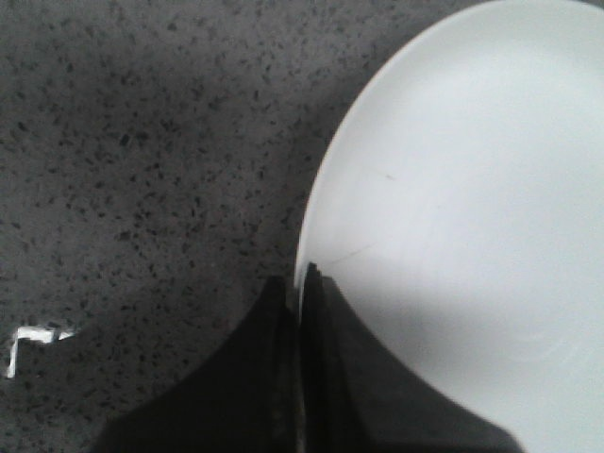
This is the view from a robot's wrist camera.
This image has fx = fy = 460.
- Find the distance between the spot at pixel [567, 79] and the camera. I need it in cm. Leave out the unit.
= 17.6
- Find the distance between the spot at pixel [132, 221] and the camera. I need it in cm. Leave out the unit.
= 14.2
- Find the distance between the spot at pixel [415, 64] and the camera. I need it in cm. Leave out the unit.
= 15.8
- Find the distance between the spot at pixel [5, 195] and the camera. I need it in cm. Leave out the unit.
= 13.5
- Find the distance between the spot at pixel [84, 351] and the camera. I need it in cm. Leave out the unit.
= 13.5
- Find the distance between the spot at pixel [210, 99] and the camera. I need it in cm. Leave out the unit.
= 15.1
